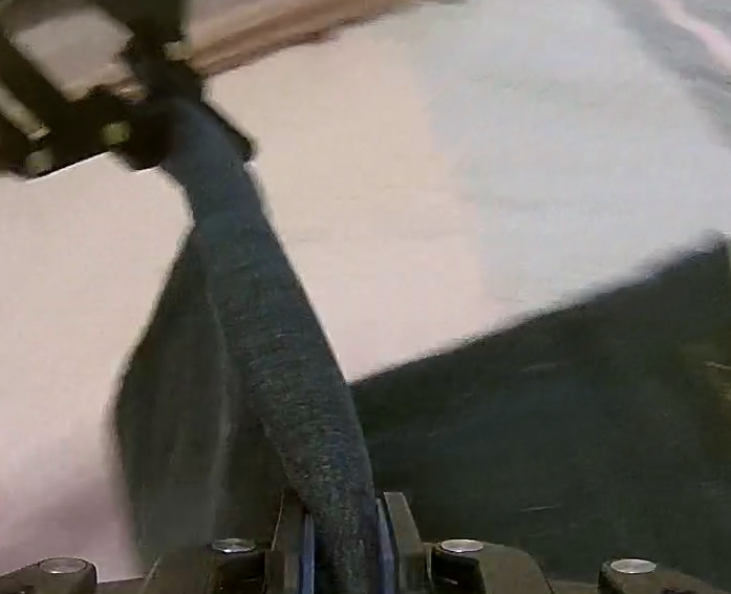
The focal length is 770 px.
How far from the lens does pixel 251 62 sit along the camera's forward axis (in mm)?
698

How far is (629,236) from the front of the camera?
18.21 inches

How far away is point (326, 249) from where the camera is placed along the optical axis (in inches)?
20.68

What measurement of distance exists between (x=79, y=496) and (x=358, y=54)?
1.396 ft

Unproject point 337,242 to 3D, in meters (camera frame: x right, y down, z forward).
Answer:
(-0.019, -0.036, 0.527)

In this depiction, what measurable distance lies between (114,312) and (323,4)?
13.64 inches

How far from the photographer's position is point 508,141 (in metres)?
0.541

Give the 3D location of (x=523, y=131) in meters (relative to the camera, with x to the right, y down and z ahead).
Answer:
(0.113, -0.117, 0.542)

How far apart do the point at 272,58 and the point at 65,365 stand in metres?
0.338

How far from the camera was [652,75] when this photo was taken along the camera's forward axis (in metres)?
0.540

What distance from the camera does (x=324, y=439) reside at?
0.352 feet

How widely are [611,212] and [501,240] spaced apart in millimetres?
74

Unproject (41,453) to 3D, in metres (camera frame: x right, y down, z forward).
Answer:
(-0.220, 0.107, 0.493)

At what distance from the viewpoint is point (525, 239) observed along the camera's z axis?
1.587 ft

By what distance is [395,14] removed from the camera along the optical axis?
0.677 meters

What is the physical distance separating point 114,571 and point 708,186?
1.438 feet

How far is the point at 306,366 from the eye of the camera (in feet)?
0.372
